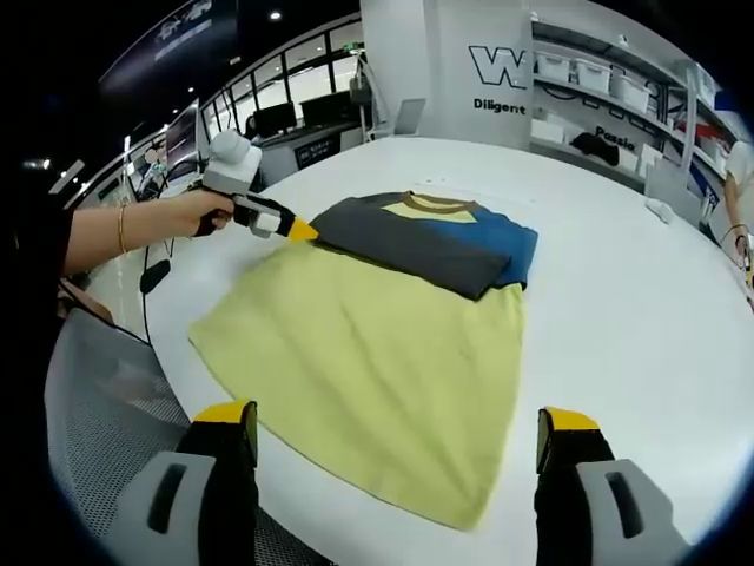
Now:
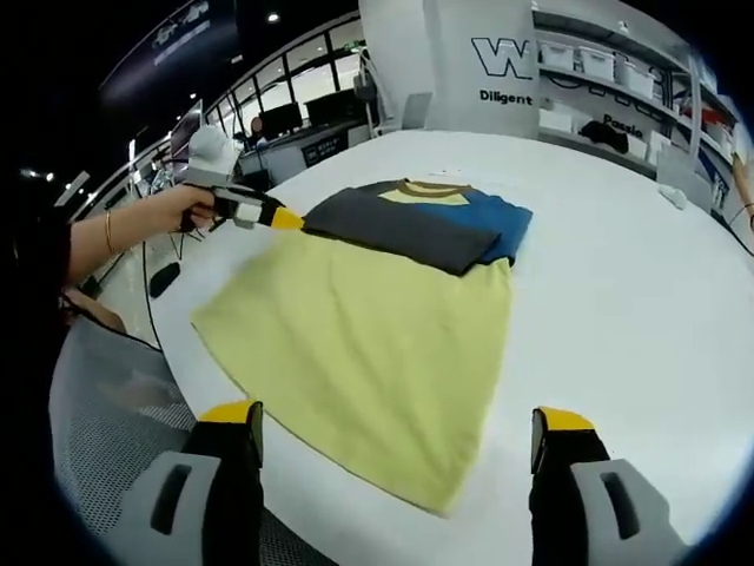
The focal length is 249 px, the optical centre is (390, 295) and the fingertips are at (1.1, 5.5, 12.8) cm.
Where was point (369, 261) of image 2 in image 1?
[380, 279]
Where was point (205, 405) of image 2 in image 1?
[200, 406]
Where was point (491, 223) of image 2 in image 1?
[502, 245]
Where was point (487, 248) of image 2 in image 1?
[499, 271]
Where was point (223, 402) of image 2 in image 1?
[217, 403]
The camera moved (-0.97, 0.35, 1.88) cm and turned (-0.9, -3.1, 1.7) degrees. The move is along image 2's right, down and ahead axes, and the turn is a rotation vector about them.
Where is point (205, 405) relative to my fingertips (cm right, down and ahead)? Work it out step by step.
In image 1: (200, 406)
Lens distortion: too large to triangulate
Estimated depth ≈ 18.2 cm
Right of the camera ≈ -18.8 cm
Down from the camera ≈ 11.1 cm
From the fingertips = (right, down, depth) - fingertips = (-18.8, 11.1, 18.2) - (1.1, 5.5, 12.8) = (-19.9, 5.6, 5.4) cm
Is that point where the fingertips would close? no
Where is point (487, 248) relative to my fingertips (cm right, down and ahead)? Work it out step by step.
In image 1: (499, 271)
Lens distortion: too large to triangulate
Estimated depth ≈ 26.5 cm
Right of the camera ≈ 11.0 cm
Down from the camera ≈ -5.4 cm
From the fingertips = (right, down, depth) - fingertips = (11.0, -5.4, 26.5) - (1.1, 5.5, 12.8) = (9.9, -10.9, 13.7) cm
Is that point where the fingertips would close? no
